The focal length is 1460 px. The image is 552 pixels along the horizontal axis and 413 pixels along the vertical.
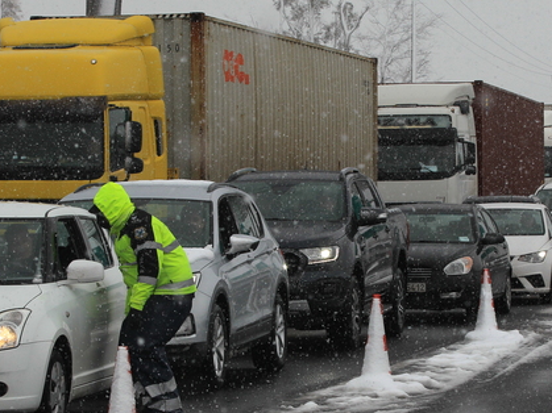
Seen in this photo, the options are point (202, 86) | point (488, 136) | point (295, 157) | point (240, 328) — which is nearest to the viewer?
point (240, 328)

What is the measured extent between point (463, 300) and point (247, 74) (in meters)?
4.17

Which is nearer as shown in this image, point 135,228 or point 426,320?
point 135,228

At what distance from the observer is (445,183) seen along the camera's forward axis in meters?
26.4

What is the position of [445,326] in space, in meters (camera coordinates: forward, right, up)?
(18.99, 2.21, -1.57)

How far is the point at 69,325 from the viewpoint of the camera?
9731mm

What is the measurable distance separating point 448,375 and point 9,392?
502 cm

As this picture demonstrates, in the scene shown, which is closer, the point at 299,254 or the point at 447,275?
the point at 299,254

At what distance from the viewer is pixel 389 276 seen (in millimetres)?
17299

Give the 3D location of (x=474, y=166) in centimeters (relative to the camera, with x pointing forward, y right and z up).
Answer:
(2813, 383, 77)

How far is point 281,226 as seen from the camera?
16050 millimetres

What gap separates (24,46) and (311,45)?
5.87m

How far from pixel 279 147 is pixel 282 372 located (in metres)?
7.83

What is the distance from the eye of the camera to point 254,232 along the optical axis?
13647 millimetres

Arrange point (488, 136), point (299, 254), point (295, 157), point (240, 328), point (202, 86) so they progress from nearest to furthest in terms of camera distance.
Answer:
point (240, 328) < point (299, 254) < point (202, 86) < point (295, 157) < point (488, 136)

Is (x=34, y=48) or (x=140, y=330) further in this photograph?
(x=34, y=48)

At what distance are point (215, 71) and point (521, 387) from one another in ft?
25.2

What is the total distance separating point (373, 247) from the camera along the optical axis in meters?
16.7

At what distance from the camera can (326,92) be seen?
22902mm

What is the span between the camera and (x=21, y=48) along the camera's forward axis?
18.2 m

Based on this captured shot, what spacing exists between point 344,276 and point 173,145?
3.70m

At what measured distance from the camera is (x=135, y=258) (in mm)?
9831

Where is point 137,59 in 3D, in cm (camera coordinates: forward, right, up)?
(1736, -164, 174)
